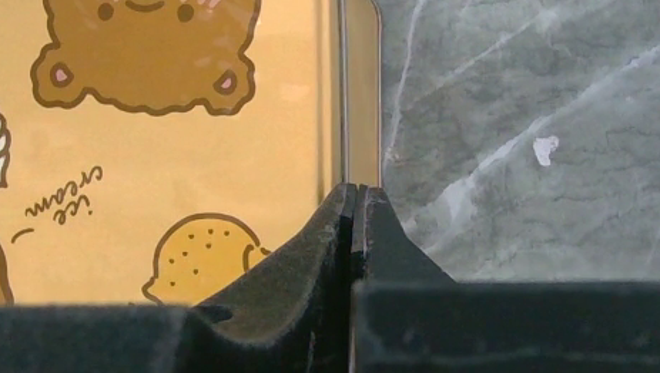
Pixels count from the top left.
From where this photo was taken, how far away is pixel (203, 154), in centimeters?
15.9 cm
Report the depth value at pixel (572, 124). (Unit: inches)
7.4 in
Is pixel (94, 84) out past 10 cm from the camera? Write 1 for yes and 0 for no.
1
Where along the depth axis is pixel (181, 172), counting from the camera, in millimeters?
160 mm
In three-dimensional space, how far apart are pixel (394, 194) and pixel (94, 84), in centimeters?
9.7 cm
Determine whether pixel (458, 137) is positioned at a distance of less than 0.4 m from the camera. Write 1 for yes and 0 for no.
1
